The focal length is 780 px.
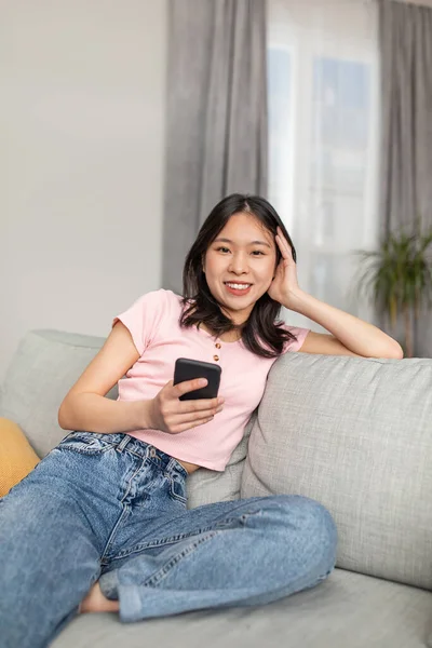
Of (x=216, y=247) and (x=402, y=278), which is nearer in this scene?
(x=216, y=247)

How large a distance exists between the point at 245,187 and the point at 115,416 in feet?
10.9

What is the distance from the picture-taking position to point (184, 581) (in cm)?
123

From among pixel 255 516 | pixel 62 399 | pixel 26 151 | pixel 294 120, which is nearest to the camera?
pixel 255 516

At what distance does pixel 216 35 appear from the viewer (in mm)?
4605

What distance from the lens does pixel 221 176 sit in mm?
4660

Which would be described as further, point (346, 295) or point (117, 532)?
point (346, 295)

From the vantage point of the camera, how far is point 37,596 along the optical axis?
117 cm

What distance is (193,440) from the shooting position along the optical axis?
1.69 metres

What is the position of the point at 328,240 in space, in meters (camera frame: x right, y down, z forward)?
(0.72, -0.54, 5.04)

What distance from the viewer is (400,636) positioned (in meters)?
1.17

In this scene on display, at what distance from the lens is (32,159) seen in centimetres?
420

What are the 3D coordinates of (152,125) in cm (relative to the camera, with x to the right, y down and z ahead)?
(-37, -115, 454)

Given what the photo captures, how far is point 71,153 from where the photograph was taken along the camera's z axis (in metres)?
4.30

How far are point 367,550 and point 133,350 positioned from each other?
2.12 ft

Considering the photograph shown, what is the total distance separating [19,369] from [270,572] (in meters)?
1.31

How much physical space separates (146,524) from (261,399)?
0.39m

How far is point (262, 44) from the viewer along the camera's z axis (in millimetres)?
4727

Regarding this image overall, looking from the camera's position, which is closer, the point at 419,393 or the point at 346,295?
the point at 419,393

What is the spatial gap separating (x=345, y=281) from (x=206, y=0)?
191 cm

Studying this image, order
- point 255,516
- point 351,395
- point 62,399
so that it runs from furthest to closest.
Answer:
point 62,399, point 351,395, point 255,516

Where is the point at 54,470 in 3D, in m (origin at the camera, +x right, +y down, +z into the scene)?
(-0.31, 0.28, 1.51)

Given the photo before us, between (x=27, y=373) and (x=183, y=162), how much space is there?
2542mm
